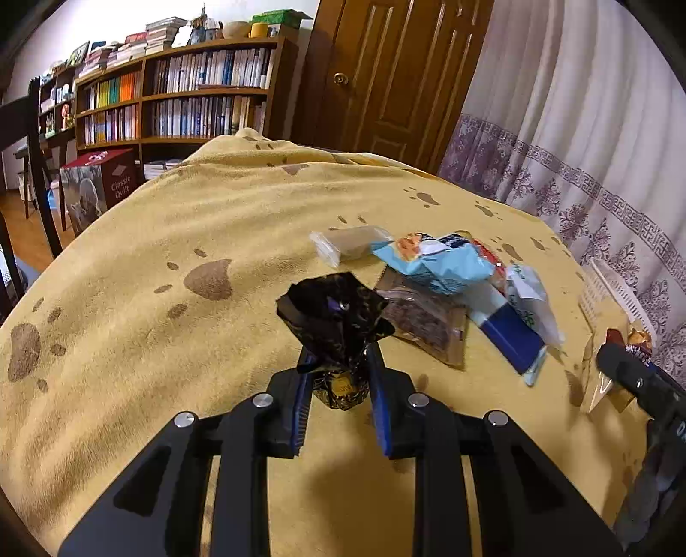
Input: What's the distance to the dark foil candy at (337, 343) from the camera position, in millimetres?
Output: About 84 millimetres.
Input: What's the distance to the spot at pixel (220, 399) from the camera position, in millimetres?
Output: About 120 millimetres.
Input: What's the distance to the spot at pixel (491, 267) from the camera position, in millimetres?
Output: About 164 millimetres.
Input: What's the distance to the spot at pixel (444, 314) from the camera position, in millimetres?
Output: About 191 millimetres.
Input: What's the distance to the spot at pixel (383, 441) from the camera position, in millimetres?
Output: About 65 millimetres.
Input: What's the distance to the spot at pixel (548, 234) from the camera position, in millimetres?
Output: About 485 millimetres.
